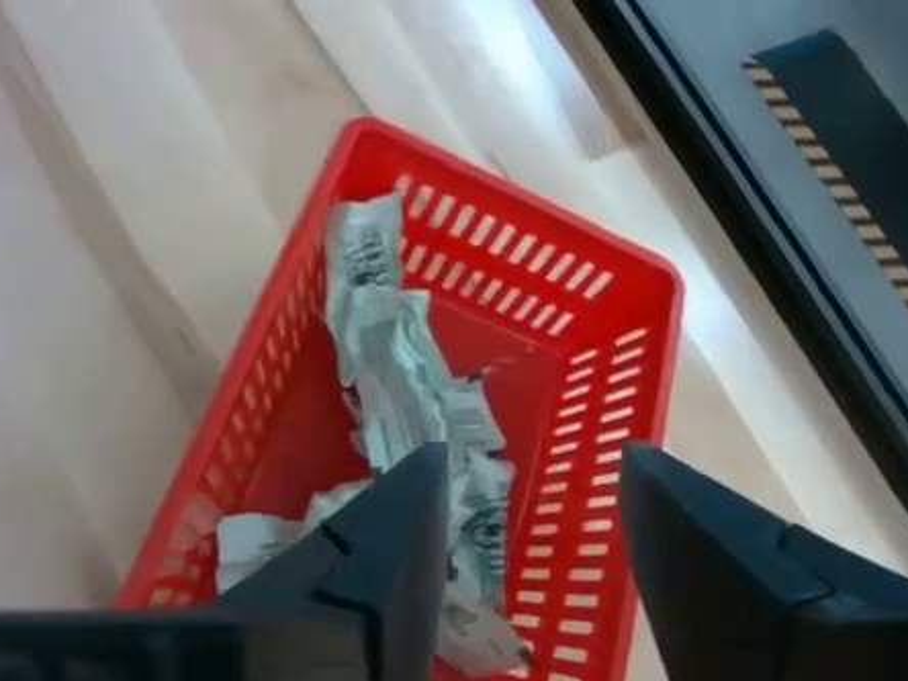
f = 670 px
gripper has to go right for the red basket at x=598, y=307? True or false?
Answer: True
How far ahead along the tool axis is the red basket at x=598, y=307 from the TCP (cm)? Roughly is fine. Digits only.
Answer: 12
